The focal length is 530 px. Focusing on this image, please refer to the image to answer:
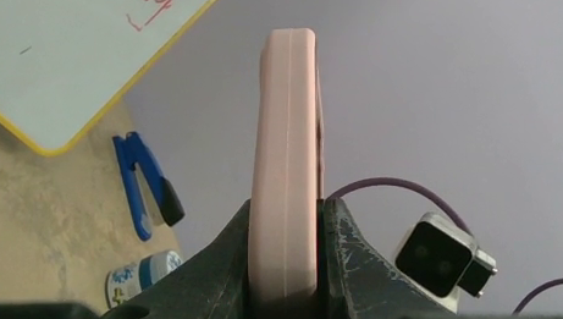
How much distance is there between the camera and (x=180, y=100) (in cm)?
89.7

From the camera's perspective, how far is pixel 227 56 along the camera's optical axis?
2.915 ft

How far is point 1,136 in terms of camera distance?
19.70 inches

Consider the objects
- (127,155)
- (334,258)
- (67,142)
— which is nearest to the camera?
(334,258)

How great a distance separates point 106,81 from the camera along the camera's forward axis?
0.521 meters

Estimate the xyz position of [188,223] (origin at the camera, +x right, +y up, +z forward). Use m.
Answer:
(-0.151, -0.103, 0.895)

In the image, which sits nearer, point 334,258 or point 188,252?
point 334,258

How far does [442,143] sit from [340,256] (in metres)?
0.794

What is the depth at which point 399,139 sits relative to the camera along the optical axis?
0.856 meters

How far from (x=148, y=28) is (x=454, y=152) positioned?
0.537 m

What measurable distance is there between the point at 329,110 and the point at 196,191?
0.847 feet

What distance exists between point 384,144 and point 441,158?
9.7 cm

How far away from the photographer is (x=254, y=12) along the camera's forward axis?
2.897ft

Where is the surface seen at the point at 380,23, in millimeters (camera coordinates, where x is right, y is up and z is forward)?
(167, 227, 858)

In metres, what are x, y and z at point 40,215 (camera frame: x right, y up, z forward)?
(-0.224, -0.052, 0.517)

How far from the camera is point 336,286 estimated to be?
3.31 inches

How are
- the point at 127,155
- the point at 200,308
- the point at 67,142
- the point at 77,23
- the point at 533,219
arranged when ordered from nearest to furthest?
the point at 200,308 < the point at 77,23 < the point at 67,142 < the point at 127,155 < the point at 533,219

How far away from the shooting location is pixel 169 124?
2.950 ft

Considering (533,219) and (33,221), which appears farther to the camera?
(533,219)

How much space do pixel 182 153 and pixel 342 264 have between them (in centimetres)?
82.2

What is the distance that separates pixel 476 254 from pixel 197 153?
2.032 feet

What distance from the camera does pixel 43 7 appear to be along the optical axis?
1.462 ft
